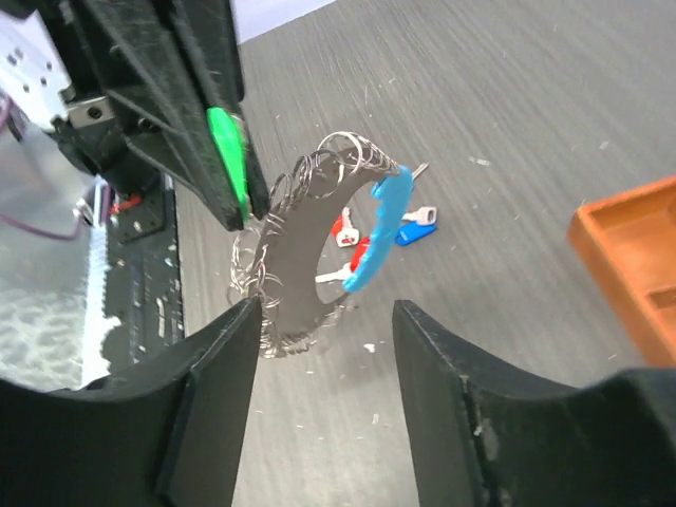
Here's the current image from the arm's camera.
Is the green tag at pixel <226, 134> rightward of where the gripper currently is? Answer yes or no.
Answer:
no
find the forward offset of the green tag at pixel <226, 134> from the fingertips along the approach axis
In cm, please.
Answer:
3.5 cm
